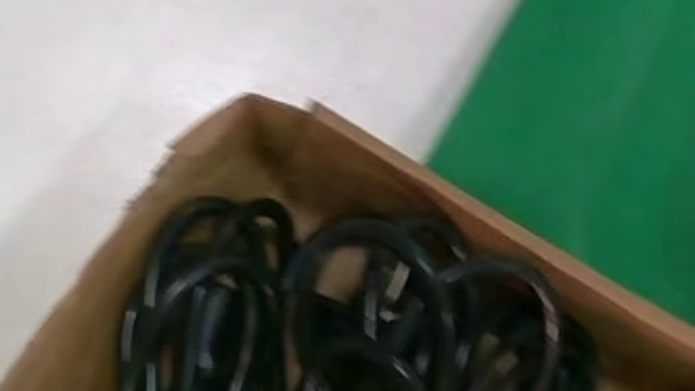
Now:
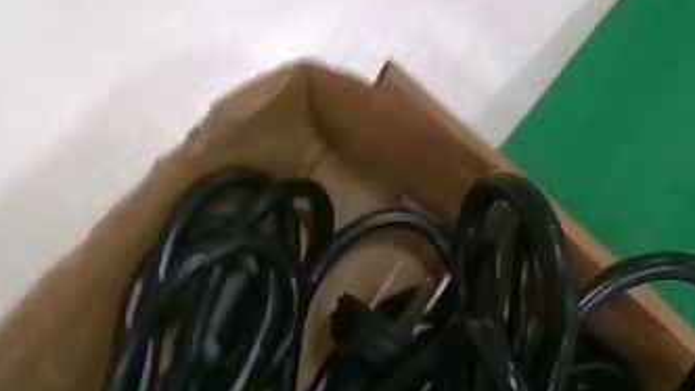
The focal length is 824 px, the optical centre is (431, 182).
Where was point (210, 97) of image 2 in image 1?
[166, 136]
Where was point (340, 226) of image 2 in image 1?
[300, 237]
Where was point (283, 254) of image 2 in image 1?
[255, 268]
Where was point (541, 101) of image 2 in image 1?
[463, 98]
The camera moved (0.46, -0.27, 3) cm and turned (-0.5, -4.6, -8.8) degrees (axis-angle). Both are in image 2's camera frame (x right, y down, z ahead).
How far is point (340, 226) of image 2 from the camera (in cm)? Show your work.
Same point in image 1: (300, 237)
Lens distortion: small
Without the rotation = (300, 237) rotated by (0.5, 4.6, 8.8) degrees = (361, 214)
Shift in x = 361 - 340 = 21 px
Pixels from centre = 361 - 431 = -70 px
Depth = (focal length · move right - pixels from centre · move ahead) / shift = (824 · 0.46 - (-70) · 3) / 21 = (379.04 - (-210)) / 21 = 589.04 / 21 = 28.0 cm
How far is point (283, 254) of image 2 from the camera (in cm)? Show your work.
Same point in image 1: (255, 268)
Lens distortion: small
Without the rotation = (255, 268) rotated by (0.5, 4.6, 8.8) degrees = (313, 237)
Shift in x = 313 - 283 = 30 px
Pixels from centre = 313 - 431 = -118 px
Depth = (focal length · move right - pixels from centre · move ahead) / shift = (824 · 0.46 - (-118) · 3) / 30 = (379.04 - (-354)) / 30 = 733.04 / 30 = 24.4 cm
